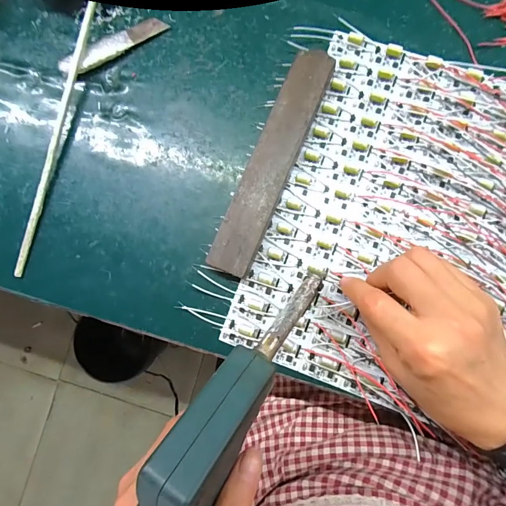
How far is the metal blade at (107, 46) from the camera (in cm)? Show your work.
Edges: (60, 72), (163, 21)
Real size ≈ 10.4 cm
Size in the image = sqrt((163 - 60)^2 + (72 - 21)^2) = 115 px
Focal length ≈ 340 px
Depth = focal length * real size / size in the image = 340 * 10.4 / 115 = 30.7 cm
